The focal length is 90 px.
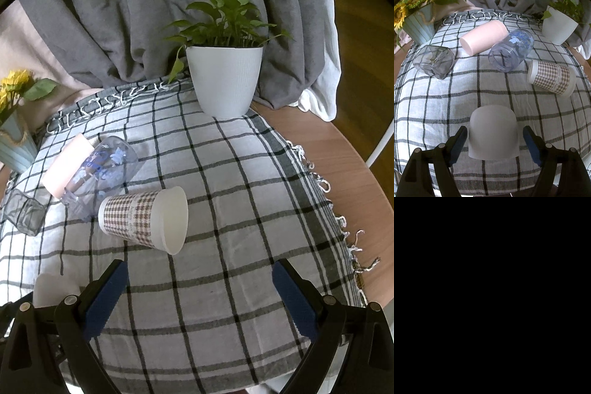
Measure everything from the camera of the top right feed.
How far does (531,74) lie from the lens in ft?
0.507

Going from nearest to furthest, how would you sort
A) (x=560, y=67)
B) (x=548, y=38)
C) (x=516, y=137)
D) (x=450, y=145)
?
(x=450, y=145) < (x=516, y=137) < (x=560, y=67) < (x=548, y=38)

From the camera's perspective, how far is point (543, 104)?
17.3 centimetres

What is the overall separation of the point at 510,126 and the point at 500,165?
8.6cm

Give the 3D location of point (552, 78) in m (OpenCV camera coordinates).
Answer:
(0.108, -0.038, 0.140)

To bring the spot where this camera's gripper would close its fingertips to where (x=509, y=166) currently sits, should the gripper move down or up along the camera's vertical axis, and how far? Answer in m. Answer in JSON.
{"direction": "down", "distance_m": 0.075}

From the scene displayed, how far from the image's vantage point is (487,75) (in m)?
0.193

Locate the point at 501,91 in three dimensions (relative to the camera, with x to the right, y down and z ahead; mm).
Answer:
(17, -14, 180)

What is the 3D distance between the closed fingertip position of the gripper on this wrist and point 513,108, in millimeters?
57

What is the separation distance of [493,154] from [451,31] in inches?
16.14

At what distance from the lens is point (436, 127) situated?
5.82 inches

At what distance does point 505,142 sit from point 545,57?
0.872 ft

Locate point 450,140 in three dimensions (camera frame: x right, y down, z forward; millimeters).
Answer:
(-41, 40, 75)

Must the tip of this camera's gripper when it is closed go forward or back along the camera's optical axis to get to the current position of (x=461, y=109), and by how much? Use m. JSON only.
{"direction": "forward", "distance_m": 0.035}

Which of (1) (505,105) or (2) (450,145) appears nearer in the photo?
(2) (450,145)

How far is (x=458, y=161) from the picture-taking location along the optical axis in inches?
5.01

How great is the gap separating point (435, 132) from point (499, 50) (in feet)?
0.625

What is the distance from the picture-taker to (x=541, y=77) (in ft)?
0.486

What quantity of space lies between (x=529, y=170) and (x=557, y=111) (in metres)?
0.137

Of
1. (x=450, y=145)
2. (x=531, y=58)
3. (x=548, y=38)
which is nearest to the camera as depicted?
(x=450, y=145)

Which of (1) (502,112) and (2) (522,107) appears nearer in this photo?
(1) (502,112)

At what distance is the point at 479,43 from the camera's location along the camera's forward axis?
178 millimetres

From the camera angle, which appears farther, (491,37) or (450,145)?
(491,37)

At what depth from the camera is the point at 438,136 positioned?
0.465 ft

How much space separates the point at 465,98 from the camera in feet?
0.563

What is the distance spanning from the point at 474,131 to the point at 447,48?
6.60 inches

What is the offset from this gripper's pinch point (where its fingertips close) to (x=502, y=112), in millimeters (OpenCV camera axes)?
(8, -24, -23)
